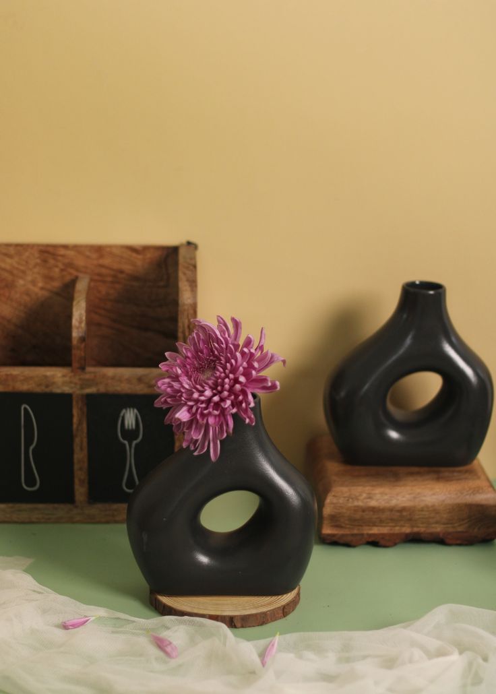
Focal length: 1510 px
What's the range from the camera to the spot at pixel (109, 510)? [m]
1.36 m.
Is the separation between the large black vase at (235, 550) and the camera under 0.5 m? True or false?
False.
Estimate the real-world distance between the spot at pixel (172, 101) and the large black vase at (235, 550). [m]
0.42 m.
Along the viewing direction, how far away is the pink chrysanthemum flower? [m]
1.16 m.
